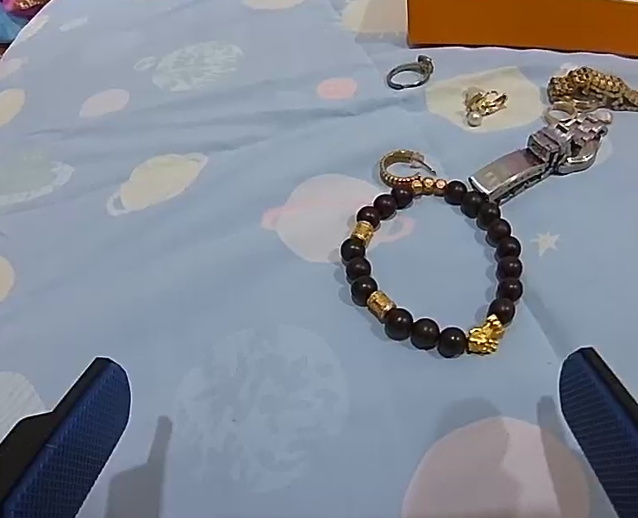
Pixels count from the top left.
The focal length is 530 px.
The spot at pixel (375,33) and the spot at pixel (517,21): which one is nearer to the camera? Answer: spot at pixel (517,21)
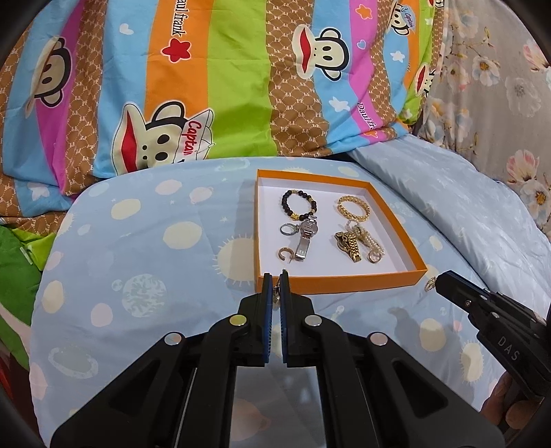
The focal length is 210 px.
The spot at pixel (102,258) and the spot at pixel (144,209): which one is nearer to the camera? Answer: spot at pixel (102,258)
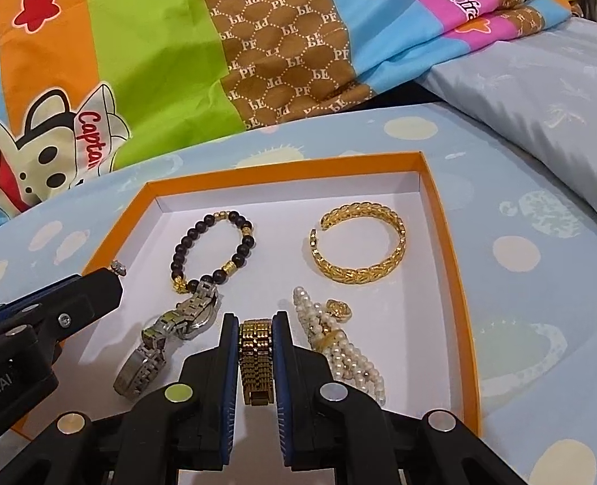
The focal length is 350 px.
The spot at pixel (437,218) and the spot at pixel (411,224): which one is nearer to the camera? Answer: spot at pixel (437,218)
